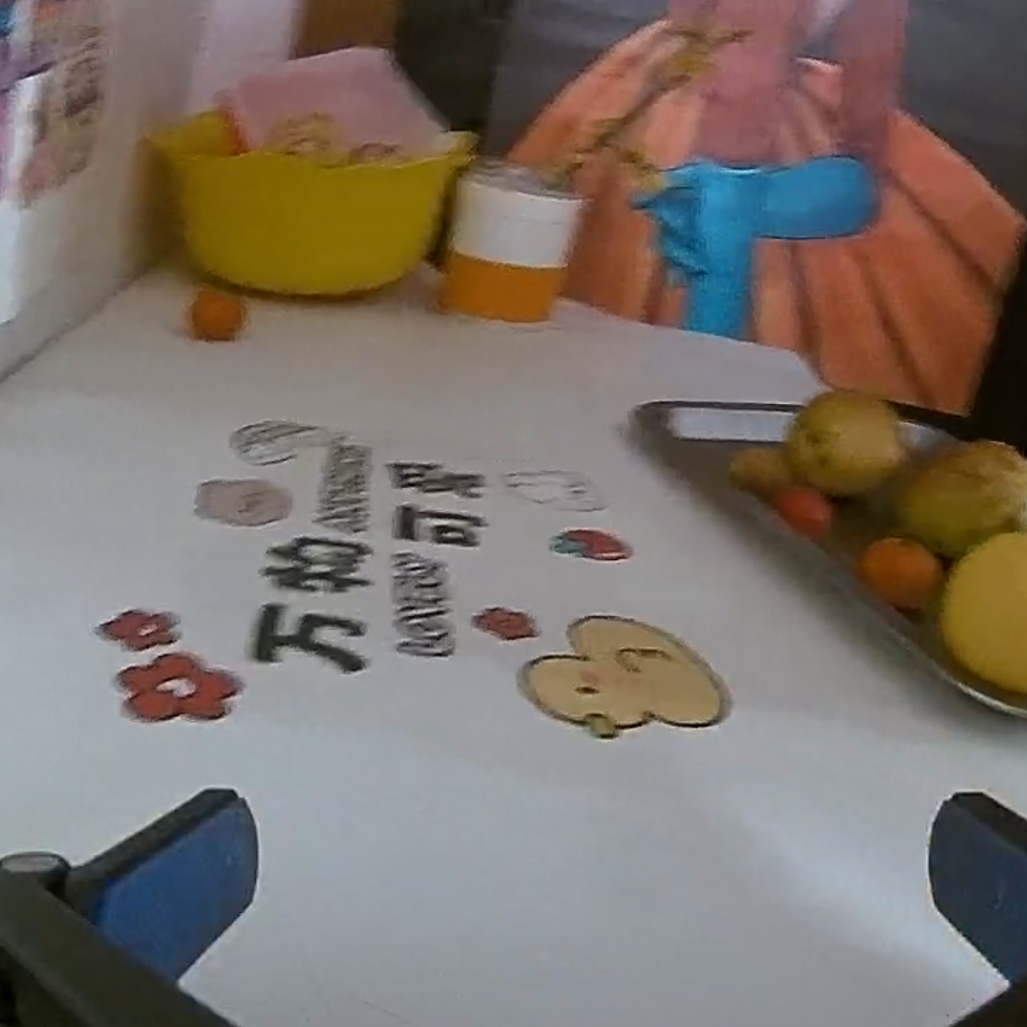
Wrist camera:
Is the width of the orange-and-white cup shorter than 130 mm? Yes or no?
Answer: yes
Taking the orange-and-white cup as the fixed target, in which direction, right or left, must the yellow bowl at column 265, row 222 travel within the frame?
Answer: right
